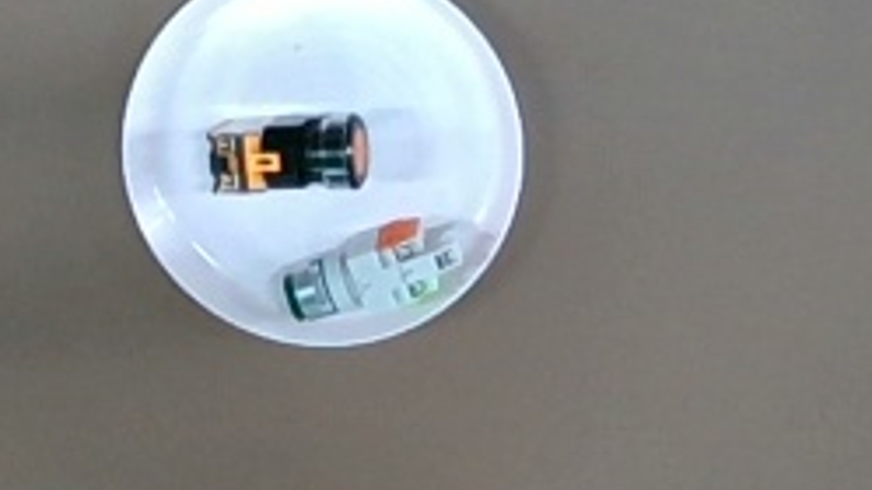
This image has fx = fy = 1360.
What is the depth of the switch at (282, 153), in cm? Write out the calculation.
Actual size ≈ 7.0 cm
Edge pixels: (211, 156), (365, 150)
Size in the image = sqrt((365 - 211)^2 + (156 - 150)^2) = 154 px
Distance = focal length * actual size / size in the image = 1360 * 7.0 / 154 = 61.8 cm
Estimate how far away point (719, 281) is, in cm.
65.1
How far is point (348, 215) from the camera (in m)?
0.643
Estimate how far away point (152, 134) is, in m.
0.631
